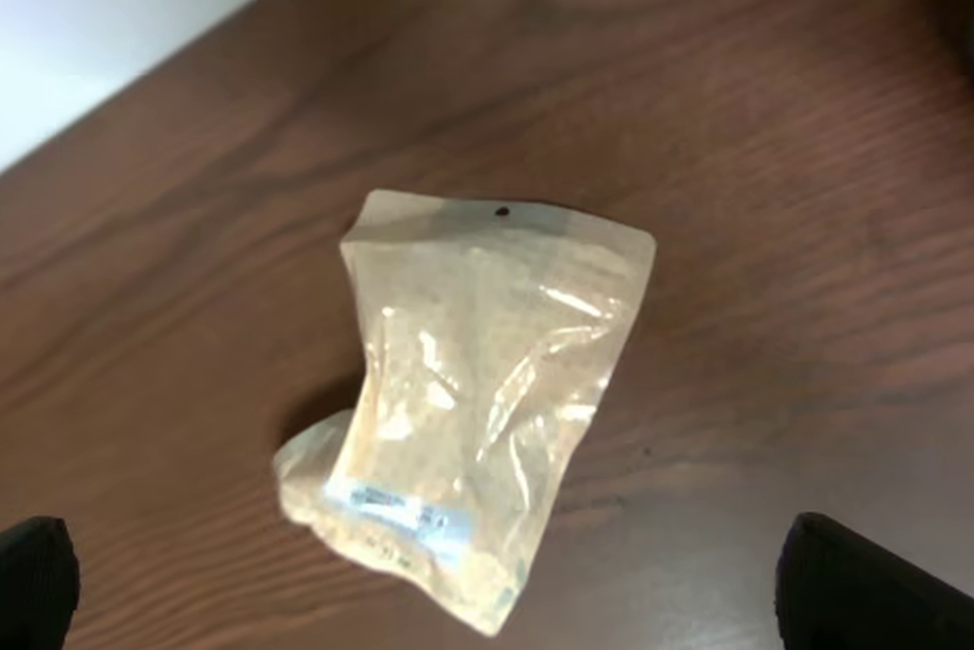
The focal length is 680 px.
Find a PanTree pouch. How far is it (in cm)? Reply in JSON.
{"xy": [500, 285], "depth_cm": 31.5}
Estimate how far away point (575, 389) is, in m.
0.32
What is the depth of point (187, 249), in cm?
42.5
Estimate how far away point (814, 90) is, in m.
0.32
